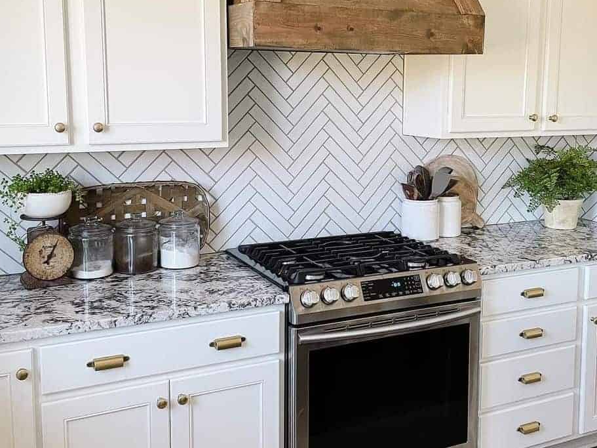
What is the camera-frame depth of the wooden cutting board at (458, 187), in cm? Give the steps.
Edge pixels: (439, 155), (482, 227)
Physical size parallel to the image plane ≈ 39.8 cm
Apparent size = √((482 − 439)² + (227 − 155)²) = 84 px
Focal length ≈ 690 px
Depth = focal length × physical size ÷ apparent size = 690 × 39.8 ÷ 84 = 326.9 cm
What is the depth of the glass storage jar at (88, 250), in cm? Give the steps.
Edge pixels: (91, 219), (91, 280)
Physical size parallel to the image plane ≈ 21.3 cm
Apparent size = 280 − 219 = 61 px
Depth = focal length × physical size ÷ apparent size = 690 × 21.3 ÷ 61 = 240.9 cm
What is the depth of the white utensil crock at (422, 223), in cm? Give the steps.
Edge pixels: (419, 200), (419, 241)
Physical size parallel to the image plane ≈ 17.9 cm
Apparent size = 241 − 200 = 41 px
Depth = focal length × physical size ÷ apparent size = 690 × 17.9 ÷ 41 = 301.2 cm
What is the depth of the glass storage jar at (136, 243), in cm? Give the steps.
Edge pixels: (135, 219), (135, 275)
Physical size parallel to the image plane ≈ 20.2 cm
Apparent size = 275 − 219 = 56 px
Depth = focal length × physical size ÷ apparent size = 690 × 20.2 ÷ 56 = 248.9 cm
